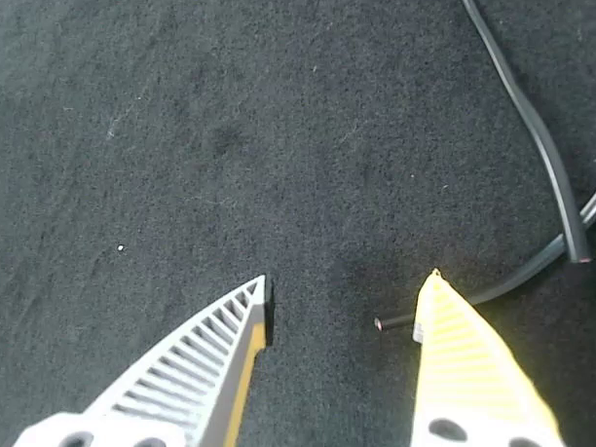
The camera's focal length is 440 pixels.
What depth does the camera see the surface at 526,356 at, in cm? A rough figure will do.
The surface at 526,356 appears at a camera distance of 13cm.
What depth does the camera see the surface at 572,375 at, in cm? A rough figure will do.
The surface at 572,375 appears at a camera distance of 12cm.
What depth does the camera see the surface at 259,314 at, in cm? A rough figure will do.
The surface at 259,314 appears at a camera distance of 11cm.
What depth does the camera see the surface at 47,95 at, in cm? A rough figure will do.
The surface at 47,95 appears at a camera distance of 21cm.
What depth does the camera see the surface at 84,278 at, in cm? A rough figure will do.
The surface at 84,278 appears at a camera distance of 18cm.
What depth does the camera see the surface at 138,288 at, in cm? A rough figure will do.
The surface at 138,288 appears at a camera distance of 17cm.
